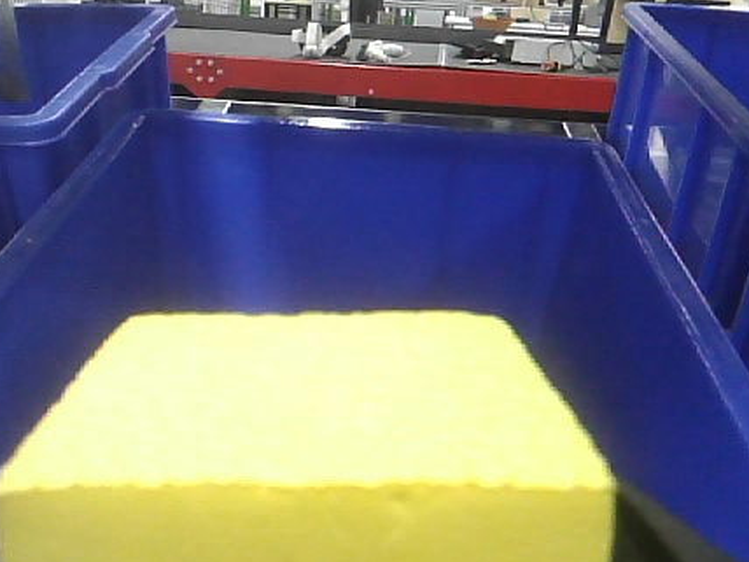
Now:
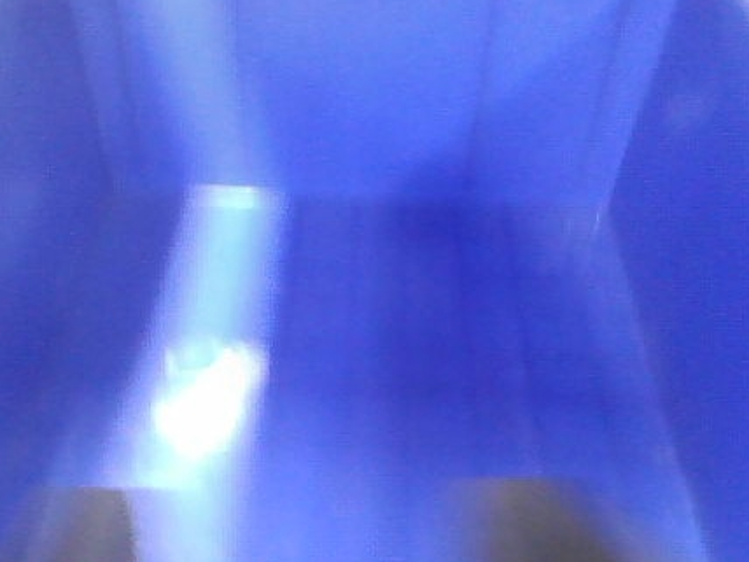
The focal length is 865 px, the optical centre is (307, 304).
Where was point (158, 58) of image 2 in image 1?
[209, 216]
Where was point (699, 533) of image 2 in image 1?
hidden
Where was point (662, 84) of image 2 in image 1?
[568, 248]
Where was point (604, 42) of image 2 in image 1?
[528, 218]
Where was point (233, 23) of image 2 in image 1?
[265, 193]
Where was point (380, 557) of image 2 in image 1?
hidden
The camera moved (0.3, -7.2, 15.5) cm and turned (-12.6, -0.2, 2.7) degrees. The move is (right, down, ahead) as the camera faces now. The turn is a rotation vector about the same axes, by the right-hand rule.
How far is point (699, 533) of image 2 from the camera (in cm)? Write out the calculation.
In image 1: hidden, so can't triangulate
Depth ≈ 36.9 cm
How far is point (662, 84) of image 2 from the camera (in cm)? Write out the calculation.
In image 1: (568, 248)
Lens distortion: small
Corrected for the turn = (568, 248) rotated by (12.6, 0.2, -2.7) degrees = (575, 38)
Disparity in x = 575 − 662 = -87 px
Pixels from centre = 575 − 307 = 268 px
Depth = (focal length × move right − pixels from centre × move ahead) ÷ disparity = (865 × 0.3 − 268 × 15.5) ÷ (-87) = (259.5 − 4154) ÷ (-87) = -3894.5 ÷ (-87) = 44.8 cm
